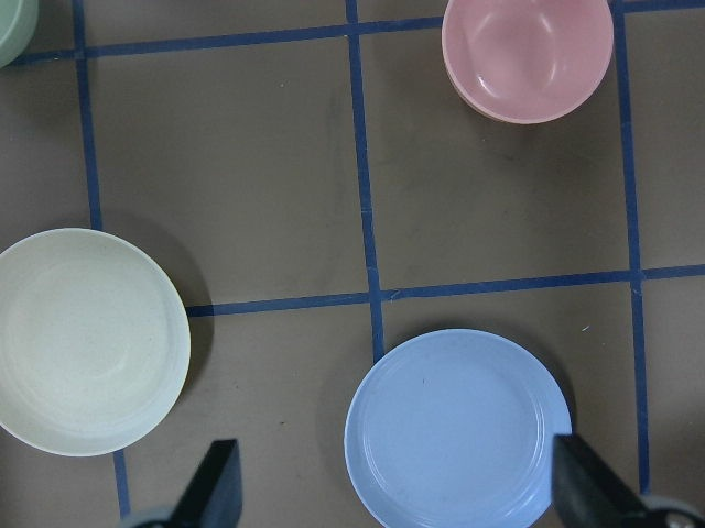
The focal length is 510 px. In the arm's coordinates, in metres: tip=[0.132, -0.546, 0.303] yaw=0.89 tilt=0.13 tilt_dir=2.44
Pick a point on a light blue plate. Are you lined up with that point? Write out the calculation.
Light blue plate: pixel (457, 430)
Going straight down, the gripper lands at: (369, 332)
Gap right in the image ~ 0.080 m
Gap up in the image ~ -0.094 m
Image right, in the arm's axes = (cos(yaw), sin(yaw)) = (cos(0.89), sin(0.89)) = (0.629, 0.777)
Image up, in the arm's axes = (-sin(yaw), cos(yaw)) = (-0.777, 0.629)
Move = gap right * image right + gap up * image up = 0.080 * (0.629, 0.777) + (-0.094) * (-0.777, 0.629) = (0.123, 0.003) m
Target = tip + move = (0.132, -0.546) + (0.123, 0.003) = (0.255, -0.543) m
Distance to move = sqrt(0.123**2 + 0.003**2) = 0.123 m
Lined up (within 0.02 m)? 0.123 >= 0.02, so no
